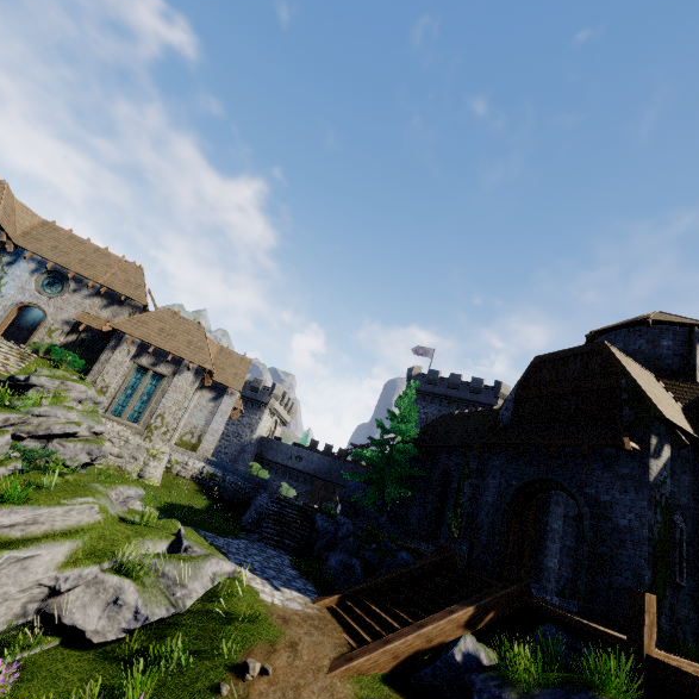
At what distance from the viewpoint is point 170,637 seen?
7949 millimetres

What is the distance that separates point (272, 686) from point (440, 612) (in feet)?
13.8

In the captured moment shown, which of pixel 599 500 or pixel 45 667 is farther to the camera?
pixel 599 500

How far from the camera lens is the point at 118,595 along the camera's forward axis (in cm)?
802

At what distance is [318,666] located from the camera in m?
7.69

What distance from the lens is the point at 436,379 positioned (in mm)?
44920

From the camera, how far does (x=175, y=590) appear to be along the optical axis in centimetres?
878

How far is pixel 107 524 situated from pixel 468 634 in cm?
900

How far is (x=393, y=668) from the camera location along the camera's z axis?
8.07 meters

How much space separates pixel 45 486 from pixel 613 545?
1528 cm

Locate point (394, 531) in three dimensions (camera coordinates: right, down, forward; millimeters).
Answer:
(2702, 10956, 22767)

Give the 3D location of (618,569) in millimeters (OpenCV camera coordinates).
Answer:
(7364, 6055, 10368)

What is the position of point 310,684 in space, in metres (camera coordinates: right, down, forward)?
(-0.75, 6.35, 7.21)

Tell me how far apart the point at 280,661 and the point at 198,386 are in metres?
23.5

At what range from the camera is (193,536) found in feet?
35.2

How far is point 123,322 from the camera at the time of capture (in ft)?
81.9

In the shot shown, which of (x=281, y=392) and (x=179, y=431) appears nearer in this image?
(x=179, y=431)

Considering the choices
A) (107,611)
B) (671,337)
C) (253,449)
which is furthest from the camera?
(253,449)

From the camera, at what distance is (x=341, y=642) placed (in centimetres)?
871

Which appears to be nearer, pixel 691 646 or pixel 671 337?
pixel 691 646

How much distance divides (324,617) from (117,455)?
18.7 m

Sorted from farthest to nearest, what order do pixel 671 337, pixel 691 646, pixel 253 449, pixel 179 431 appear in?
pixel 253 449 → pixel 179 431 → pixel 671 337 → pixel 691 646

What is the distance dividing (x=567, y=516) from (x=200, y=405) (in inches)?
980
